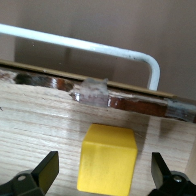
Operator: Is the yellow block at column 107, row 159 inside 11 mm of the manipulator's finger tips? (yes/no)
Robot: No
